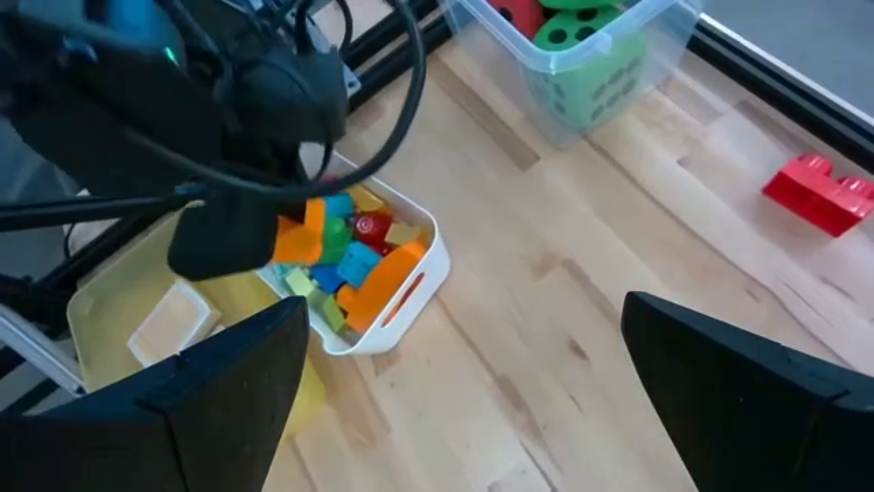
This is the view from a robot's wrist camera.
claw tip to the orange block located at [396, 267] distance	0.26 m
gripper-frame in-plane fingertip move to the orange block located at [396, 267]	Left: 0.04 m, down: 0.09 m
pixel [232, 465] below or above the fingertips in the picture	Below
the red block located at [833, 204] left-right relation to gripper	Right
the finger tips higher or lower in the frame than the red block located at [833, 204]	Lower
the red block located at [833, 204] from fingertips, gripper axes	Right: 0.29 m, down: 0.03 m, forward: 0.23 m
